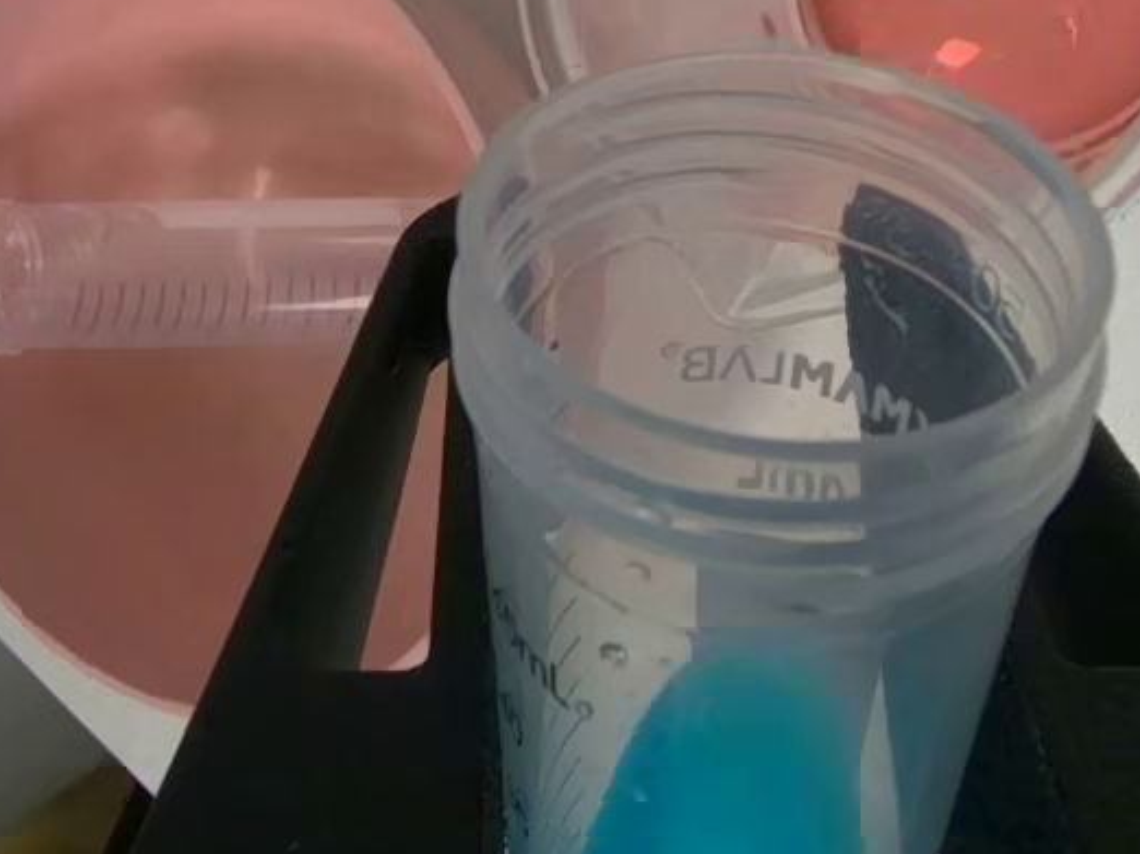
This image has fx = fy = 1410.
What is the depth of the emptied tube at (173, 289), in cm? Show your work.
Physical size ~ 2.9 cm
Opposite edges: (173, 202), (174, 349)
Size in the image = sqrt((174 - 173)**2 + (349 - 202)**2) = 147 px
Depth = focal length * physical size / size in the image = 1410 * 2.9 / 147 = 27.8 cm
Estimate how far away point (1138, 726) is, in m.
0.074
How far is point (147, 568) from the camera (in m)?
0.285
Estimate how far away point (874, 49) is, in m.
0.258
